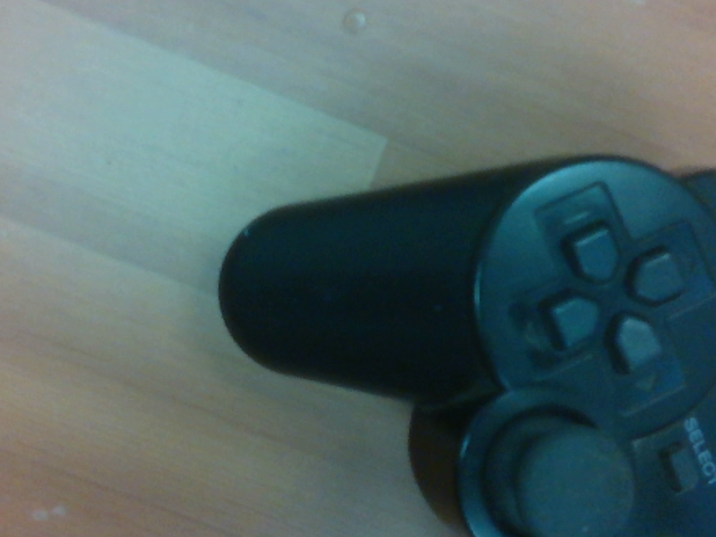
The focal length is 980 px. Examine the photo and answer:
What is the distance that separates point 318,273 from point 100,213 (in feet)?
0.166

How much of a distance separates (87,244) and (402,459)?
0.077 meters

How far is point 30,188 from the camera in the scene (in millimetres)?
194

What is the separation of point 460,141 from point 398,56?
0.021 m

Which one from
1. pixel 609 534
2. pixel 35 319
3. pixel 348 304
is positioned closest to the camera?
pixel 609 534

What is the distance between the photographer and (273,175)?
198mm

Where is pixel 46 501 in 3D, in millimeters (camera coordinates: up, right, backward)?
(-46, -62, -199)

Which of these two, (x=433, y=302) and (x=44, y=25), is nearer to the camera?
(x=433, y=302)

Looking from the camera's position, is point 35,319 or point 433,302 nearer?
point 433,302

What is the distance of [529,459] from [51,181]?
108 millimetres

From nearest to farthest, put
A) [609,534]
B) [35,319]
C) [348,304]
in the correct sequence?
[609,534] < [348,304] < [35,319]

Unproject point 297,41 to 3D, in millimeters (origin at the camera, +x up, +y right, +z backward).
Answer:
(46, -12, -197)

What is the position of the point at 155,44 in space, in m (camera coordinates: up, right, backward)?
(0.045, -0.040, -0.195)

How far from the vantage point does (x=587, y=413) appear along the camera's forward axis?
0.157 metres

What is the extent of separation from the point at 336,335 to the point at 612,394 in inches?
1.85

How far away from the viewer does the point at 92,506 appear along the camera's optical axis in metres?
0.200

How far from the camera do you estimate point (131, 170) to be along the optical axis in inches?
7.70

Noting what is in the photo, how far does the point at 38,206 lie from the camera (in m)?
0.195

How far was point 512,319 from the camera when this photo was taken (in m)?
0.154

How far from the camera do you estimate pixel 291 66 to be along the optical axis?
197mm

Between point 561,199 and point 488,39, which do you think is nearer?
point 561,199

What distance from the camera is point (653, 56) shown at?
20.3cm

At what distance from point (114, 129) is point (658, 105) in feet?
0.361
